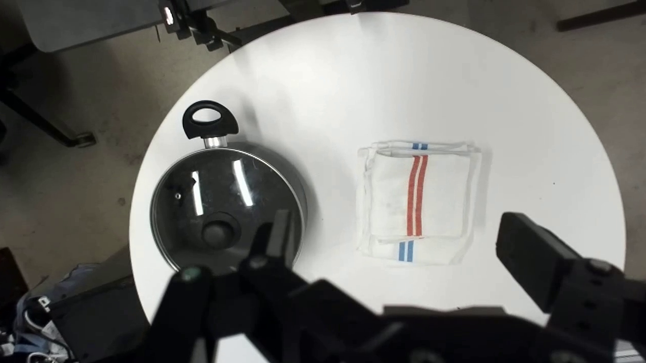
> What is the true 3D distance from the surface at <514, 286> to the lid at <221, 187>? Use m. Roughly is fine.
0.56 m
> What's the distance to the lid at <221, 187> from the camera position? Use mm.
634 mm
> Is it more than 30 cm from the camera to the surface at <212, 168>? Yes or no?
yes
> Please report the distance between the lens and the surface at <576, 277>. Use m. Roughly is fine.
0.11 m
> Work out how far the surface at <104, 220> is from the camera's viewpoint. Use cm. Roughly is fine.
156 cm
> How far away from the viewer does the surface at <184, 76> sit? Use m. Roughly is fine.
1.37 m
